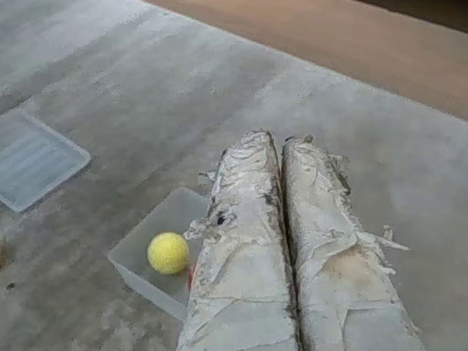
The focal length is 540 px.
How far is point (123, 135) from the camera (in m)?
1.151
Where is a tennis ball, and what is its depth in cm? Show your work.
Position in the image: (167, 249)
Edge pixels: (168, 232), (168, 275)
Span in pixels = 275 - 232 = 43 px
Actual span ~ 6.8 cm
Distance from the camera = focal length * actual span / span in pixels = 540 * 6.8 / 43 = 85.4 cm
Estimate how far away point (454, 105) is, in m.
1.146
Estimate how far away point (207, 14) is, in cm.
149.1
